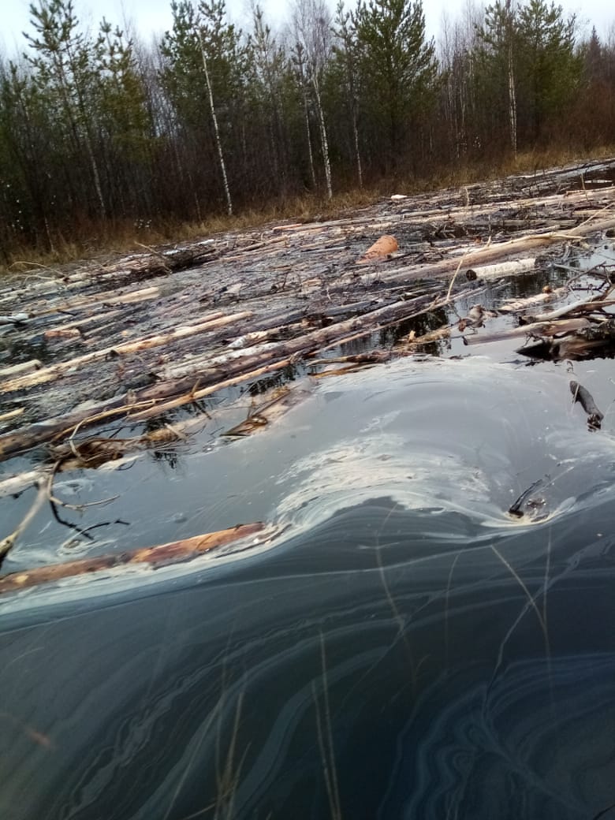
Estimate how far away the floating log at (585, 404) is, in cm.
274.8
